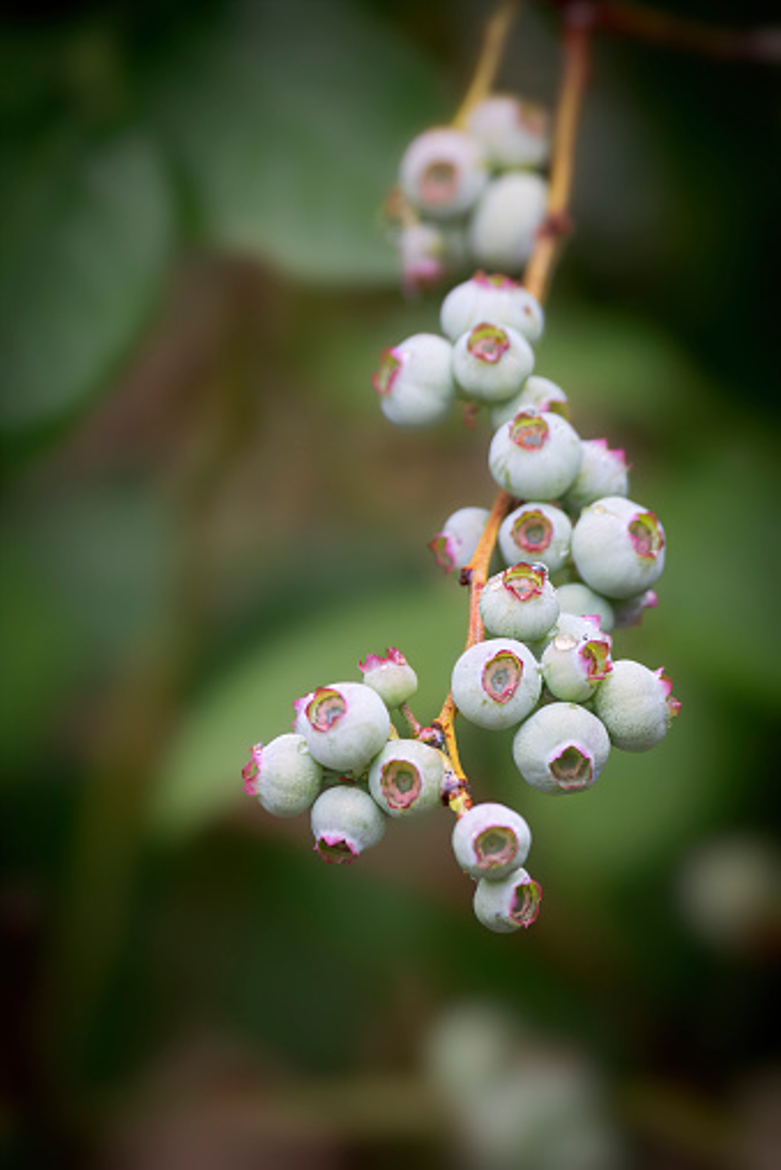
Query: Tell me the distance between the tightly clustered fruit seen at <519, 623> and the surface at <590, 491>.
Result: About 28 millimeters apart.
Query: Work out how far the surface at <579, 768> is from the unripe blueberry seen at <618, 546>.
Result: Somewhere around 26 millimeters.
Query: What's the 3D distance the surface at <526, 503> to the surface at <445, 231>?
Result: I'd say 71 millimeters.
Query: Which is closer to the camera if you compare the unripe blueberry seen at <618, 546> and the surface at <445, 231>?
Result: It looks like the unripe blueberry seen at <618, 546> is nearer.
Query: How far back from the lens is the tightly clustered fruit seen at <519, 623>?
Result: It's roughly 194 millimeters from the lens.
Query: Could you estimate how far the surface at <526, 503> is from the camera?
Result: Somewhere near 215 millimeters.
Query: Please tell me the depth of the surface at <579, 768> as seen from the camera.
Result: It's 192 millimeters away.
